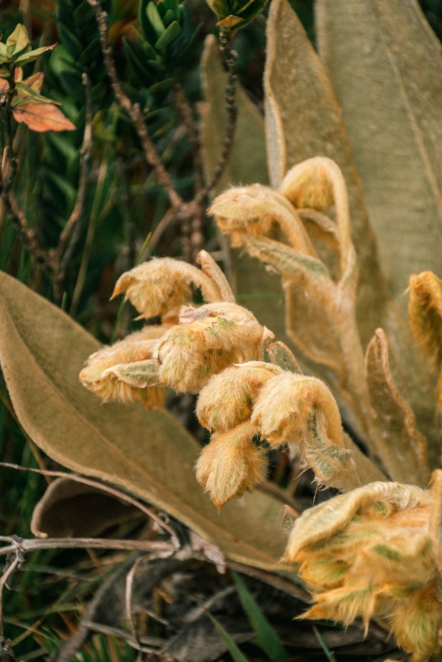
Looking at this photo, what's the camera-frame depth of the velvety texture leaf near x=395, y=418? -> Around 44.8 cm.
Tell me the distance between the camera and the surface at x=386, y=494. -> It's roughly 36.3 cm from the lens.
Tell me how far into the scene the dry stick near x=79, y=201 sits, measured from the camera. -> The camera is 51.8 cm from the dry stick near x=79, y=201.
